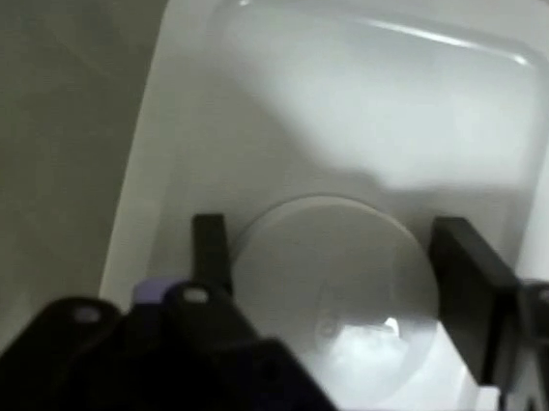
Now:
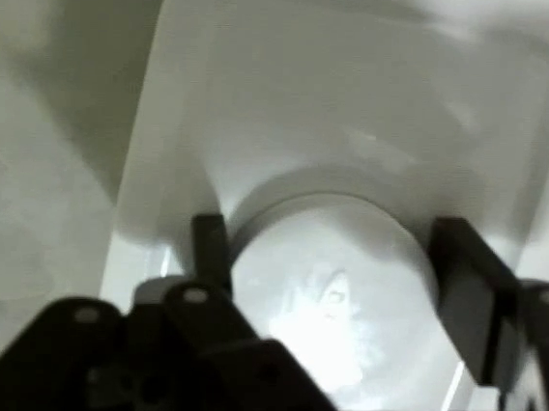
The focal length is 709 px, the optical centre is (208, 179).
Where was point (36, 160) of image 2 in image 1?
out of view
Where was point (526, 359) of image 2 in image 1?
on the gripper
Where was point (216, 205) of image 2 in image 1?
moved
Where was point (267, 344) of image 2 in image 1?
on the gripper
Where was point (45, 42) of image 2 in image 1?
out of view
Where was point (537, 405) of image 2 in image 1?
on the gripper
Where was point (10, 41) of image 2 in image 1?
out of view
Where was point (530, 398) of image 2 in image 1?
on the gripper
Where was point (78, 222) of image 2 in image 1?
out of view
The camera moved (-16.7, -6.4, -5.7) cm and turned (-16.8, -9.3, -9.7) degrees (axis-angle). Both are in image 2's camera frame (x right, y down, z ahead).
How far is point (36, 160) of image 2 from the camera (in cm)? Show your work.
Same point in image 1: out of view, so can't triangulate
Estimated depth ≈ 34.6 cm
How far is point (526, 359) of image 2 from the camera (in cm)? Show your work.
Same point in image 1: it moves with the camera, so can't triangulate
Estimated depth ≈ 10.8 cm
